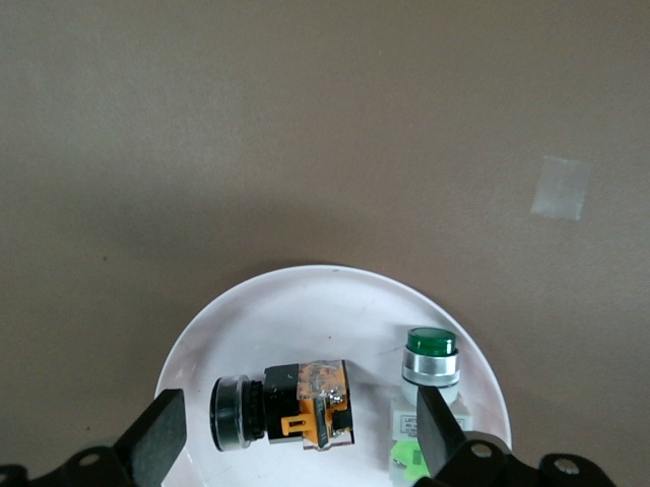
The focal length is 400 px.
For the hand to aim right at the orange switch seen at (305, 404), up or down according to its camera?

down

